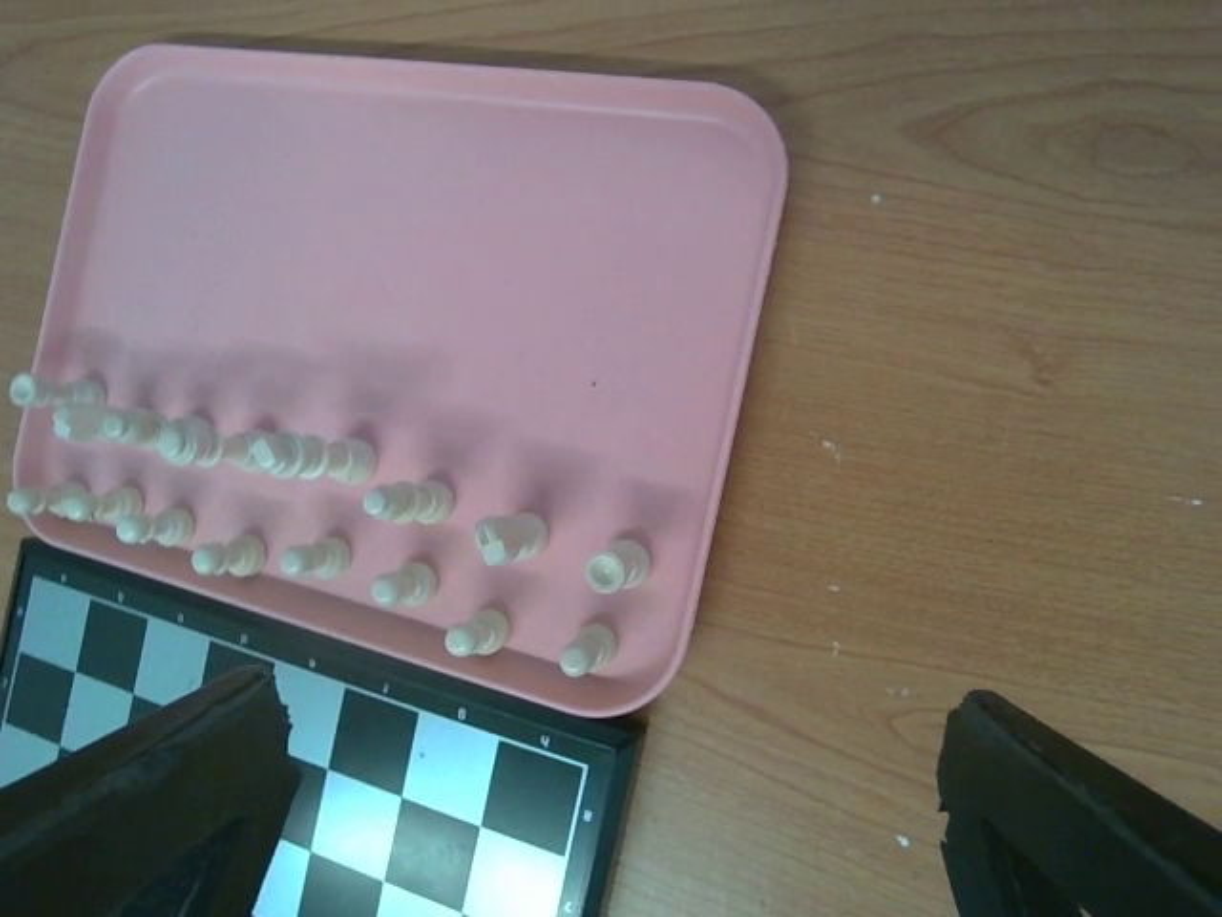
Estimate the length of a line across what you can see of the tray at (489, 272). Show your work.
Real size ≈ 22.1 cm
Opposite edges: (332, 635), (454, 65)
Size in pixels = sqrt((454 - 332)^2 + (635 - 65)^2) = 583 px
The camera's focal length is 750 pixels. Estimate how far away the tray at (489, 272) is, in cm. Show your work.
Depth = focal length * real size / size in pixels = 750 * 22.1 / 583 = 28.4 cm
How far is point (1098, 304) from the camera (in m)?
0.231
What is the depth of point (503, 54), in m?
0.289
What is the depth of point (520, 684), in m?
0.261
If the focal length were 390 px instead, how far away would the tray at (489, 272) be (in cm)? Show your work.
Depth = focal length * real size / size in pixels = 390 * 22.1 / 583 = 14.8 cm
